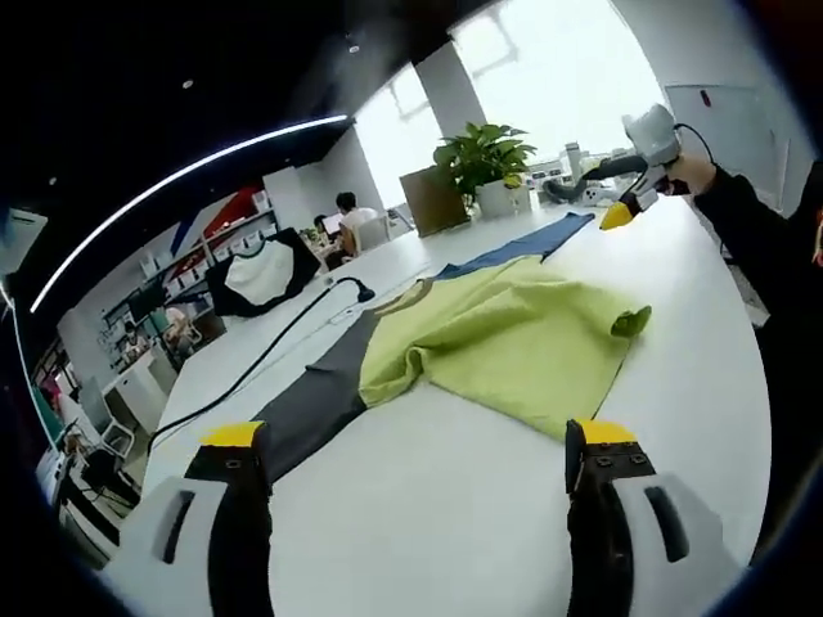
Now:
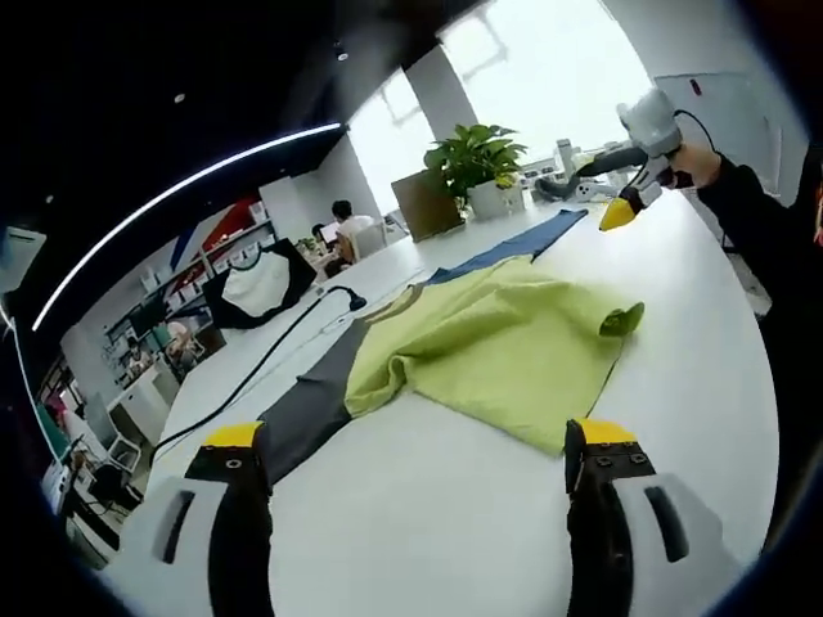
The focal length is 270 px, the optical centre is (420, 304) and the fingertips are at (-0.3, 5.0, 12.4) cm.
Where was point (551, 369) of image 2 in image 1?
[564, 365]
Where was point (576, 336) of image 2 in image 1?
[587, 333]
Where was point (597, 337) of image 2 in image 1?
[608, 336]
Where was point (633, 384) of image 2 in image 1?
[639, 384]
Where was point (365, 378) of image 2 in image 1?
[380, 369]
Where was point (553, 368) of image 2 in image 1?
[565, 364]
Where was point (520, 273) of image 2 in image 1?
[531, 272]
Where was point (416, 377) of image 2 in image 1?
[431, 368]
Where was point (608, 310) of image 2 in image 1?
[619, 311]
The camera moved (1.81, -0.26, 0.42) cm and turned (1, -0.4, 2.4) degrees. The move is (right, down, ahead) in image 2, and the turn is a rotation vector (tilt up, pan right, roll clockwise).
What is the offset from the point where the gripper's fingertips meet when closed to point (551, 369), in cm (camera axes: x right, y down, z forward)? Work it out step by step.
Same point in image 1: (564, 365)
Lens distortion: too large to triangulate
Estimated depth ≈ 18.0 cm
Right of the camera ≈ 9.7 cm
Down from the camera ≈ 4.8 cm
Offset = (right, down, depth) - fingertips = (9.7, 4.8, 18.0) - (-0.3, 5.0, 12.4) = (10.0, -0.2, 5.6) cm
Is that point where the fingertips would close? no
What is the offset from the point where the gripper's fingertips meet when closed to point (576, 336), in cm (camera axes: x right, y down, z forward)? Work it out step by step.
Same point in image 1: (587, 333)
Lens distortion: too large to triangulate
Estimated depth ≈ 19.1 cm
Right of the camera ≈ 12.6 cm
Down from the camera ≈ 2.5 cm
Offset = (right, down, depth) - fingertips = (12.6, 2.5, 19.1) - (-0.3, 5.0, 12.4) = (12.9, -2.5, 6.7) cm
Is that point where the fingertips would close? no
